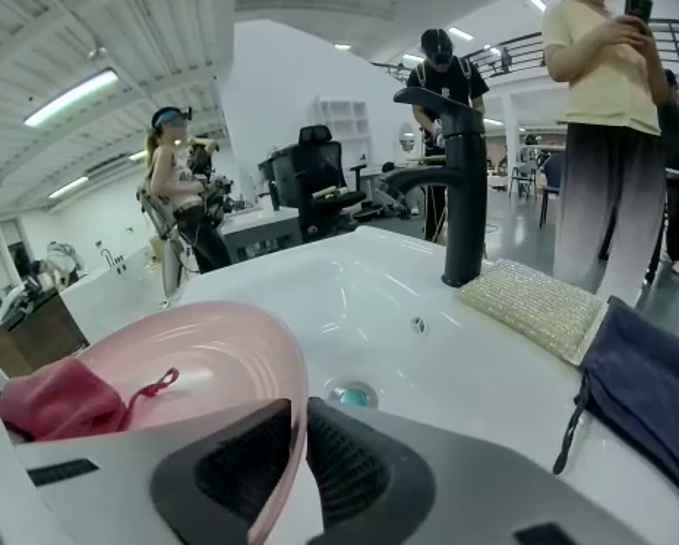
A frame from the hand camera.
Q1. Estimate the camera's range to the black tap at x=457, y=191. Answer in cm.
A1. 21

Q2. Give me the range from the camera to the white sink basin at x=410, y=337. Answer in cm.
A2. 24

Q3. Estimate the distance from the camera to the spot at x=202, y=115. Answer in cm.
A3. 318

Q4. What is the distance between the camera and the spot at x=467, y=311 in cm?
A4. 20

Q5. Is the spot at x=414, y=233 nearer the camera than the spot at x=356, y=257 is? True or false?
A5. false

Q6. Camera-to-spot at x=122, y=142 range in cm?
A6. 261

